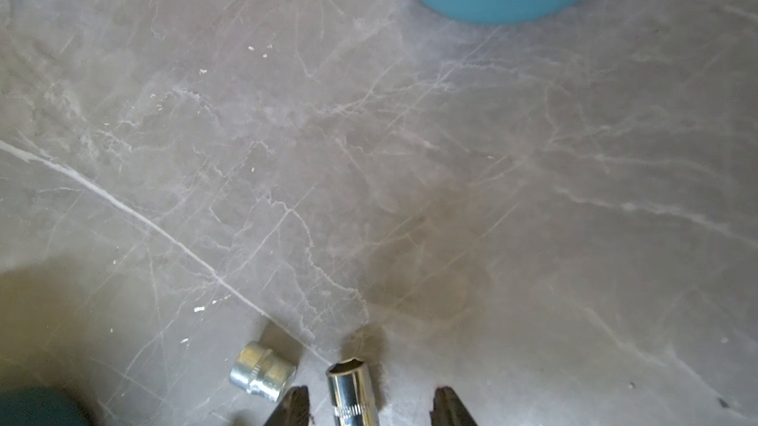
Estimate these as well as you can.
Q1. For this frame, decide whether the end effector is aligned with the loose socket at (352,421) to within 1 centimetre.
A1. no

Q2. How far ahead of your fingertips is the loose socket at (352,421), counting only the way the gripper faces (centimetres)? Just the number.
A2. 1.1

